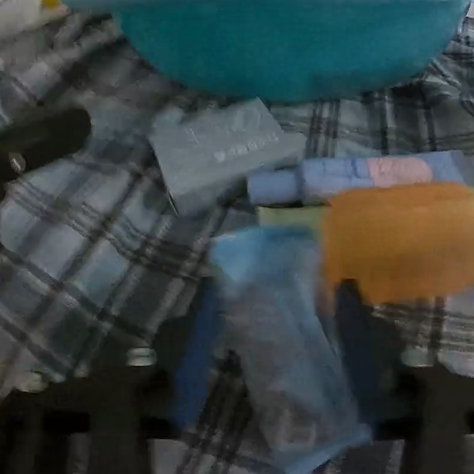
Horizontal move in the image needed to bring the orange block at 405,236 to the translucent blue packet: left.
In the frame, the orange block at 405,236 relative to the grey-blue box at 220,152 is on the right.
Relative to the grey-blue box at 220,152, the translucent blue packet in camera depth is closer.
